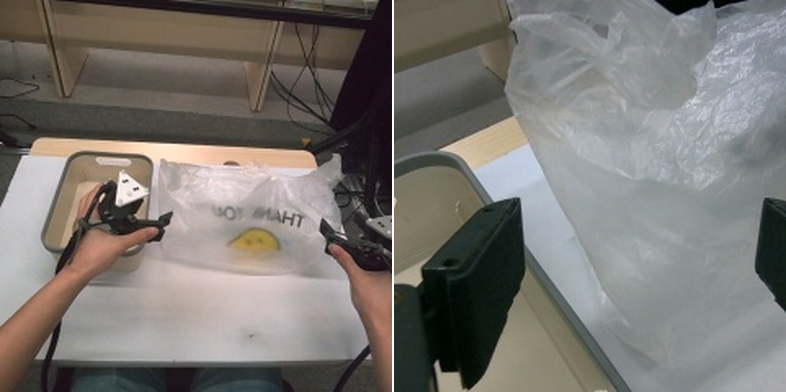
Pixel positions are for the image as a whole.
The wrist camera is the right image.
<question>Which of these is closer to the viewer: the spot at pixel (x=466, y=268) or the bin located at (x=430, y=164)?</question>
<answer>spot at pixel (x=466, y=268)</answer>
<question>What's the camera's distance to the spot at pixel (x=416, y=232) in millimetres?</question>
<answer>300</answer>
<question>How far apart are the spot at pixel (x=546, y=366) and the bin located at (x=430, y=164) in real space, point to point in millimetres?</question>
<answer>168</answer>
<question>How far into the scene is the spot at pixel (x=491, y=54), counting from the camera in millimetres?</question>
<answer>2001</answer>
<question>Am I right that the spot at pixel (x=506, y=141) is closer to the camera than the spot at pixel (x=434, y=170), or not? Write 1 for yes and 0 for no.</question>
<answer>0</answer>
